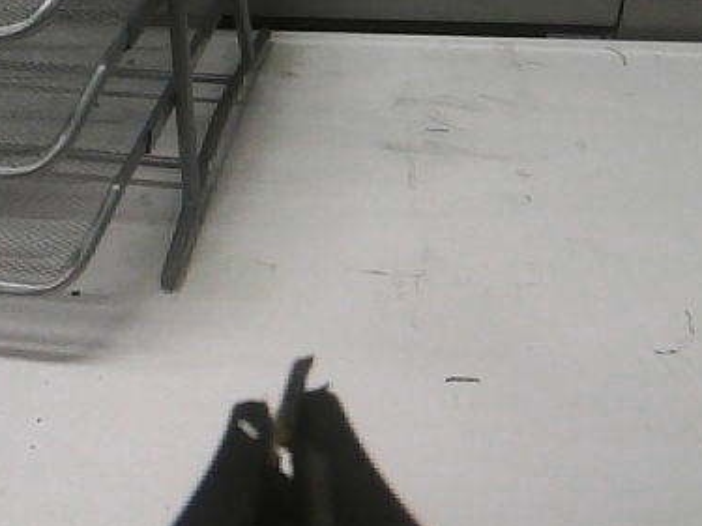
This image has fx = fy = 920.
- distance camera to the surface at 315,219: 0.524 m.
- lens-to-surface at 201,343 distance: 0.447 m.
- the surface at 128,27 distance from viewpoint: 0.414 m.
